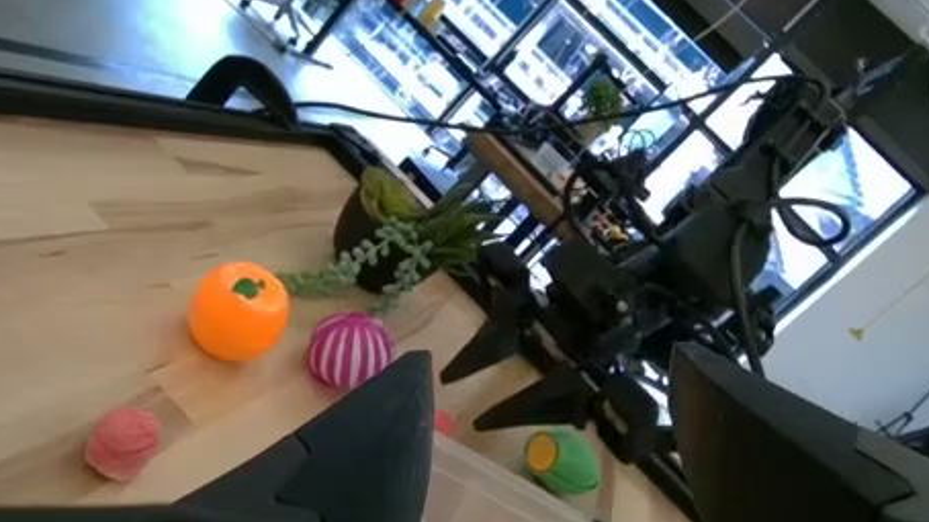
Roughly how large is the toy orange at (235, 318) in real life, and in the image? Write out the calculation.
True span ≈ 5.4 cm
Edge pixels: (216, 357), (261, 267)
Span in the image = √((261 - 216)² + (357 - 267)²) = 101 px
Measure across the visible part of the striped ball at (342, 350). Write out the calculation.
True span ≈ 5.1 cm
Edge pixels: (310, 350), (391, 350)
Span in the image = 391 - 310 = 81 px
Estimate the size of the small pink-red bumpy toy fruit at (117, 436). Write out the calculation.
True span ≈ 2.5 cm
Edge pixels: (99, 422), (149, 462)
Span in the image = √((149 - 99)² + (462 - 422)²) = 64 px
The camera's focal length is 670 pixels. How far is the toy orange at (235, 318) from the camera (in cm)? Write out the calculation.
Depth = focal length × true span / span in the image = 670 × 5.4 / 101 = 35.8 cm
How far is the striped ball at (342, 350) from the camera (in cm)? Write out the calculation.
Depth = focal length × true span / span in the image = 670 × 5.1 / 81 = 42.2 cm
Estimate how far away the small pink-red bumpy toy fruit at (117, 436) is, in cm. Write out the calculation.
Depth = focal length × true span / span in the image = 670 × 2.5 / 64 = 26.2 cm
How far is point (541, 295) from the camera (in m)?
0.50
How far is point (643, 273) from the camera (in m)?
0.48
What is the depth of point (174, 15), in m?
3.60
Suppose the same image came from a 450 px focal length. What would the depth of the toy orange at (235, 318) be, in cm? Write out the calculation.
Depth = focal length × true span / span in the image = 450 × 5.4 / 101 = 24.1 cm
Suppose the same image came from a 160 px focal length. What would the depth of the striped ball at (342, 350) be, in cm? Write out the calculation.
Depth = focal length × true span / span in the image = 160 × 5.1 / 81 = 10.1 cm
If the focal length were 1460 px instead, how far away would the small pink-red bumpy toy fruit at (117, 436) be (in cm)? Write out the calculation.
Depth = focal length × true span / span in the image = 1460 × 2.5 / 64 = 57.0 cm
